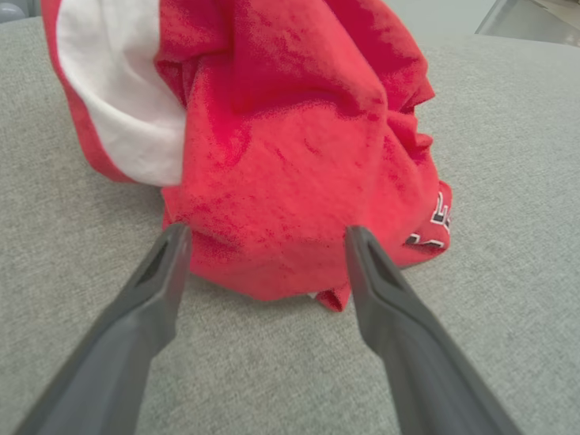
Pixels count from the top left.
Please give distance of the heaped red garment at <262, 118> from the seat at <537, 315>. Report lengths in mm. Reply in plain English. -> The distance is about 157 millimetres.
Looking at this photo, what's the depth of the seat at <537, 315>? Report lengths in mm. Reply in plain English. -> Approximately 187 millimetres.
Which lies at a shorter distance from the camera: the heaped red garment at <262, 118> or pixel <468, 196>? Reply in plain English. -> The heaped red garment at <262, 118> is closer to the camera.
How far off is pixel <305, 194> from whoever took this picture? Report lengths in mm. Reply in plain English. -> Approximately 121 millimetres.
